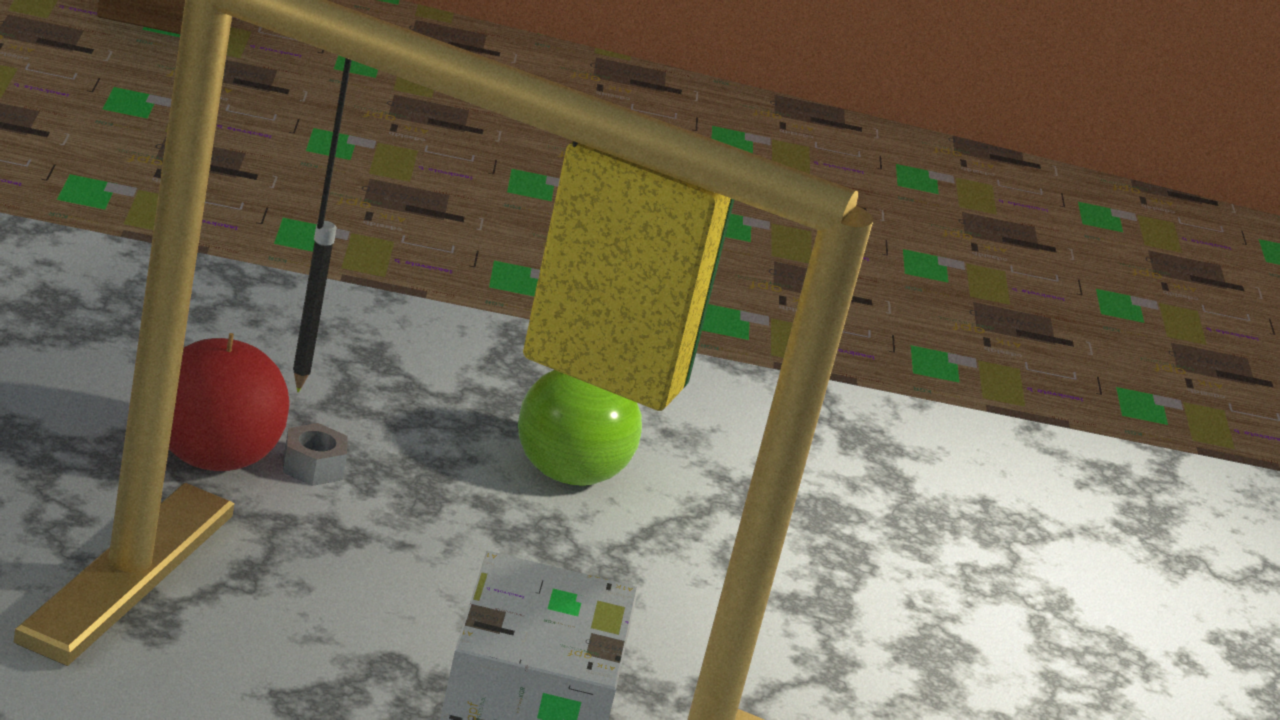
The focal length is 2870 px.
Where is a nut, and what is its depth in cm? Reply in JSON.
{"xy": [315, 454], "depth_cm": 152.4}
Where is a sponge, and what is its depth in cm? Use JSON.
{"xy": [626, 277], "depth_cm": 124.3}
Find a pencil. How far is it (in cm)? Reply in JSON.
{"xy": [313, 302], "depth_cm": 131.2}
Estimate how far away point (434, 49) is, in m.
1.231
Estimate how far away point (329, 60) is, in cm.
384.6
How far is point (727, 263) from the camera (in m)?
3.571
